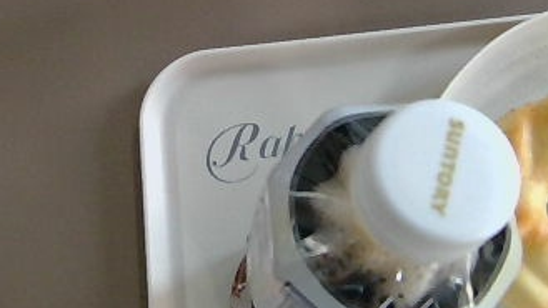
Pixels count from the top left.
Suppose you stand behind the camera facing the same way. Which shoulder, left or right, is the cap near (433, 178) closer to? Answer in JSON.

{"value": "right"}

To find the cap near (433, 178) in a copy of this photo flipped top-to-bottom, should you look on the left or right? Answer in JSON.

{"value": "right"}

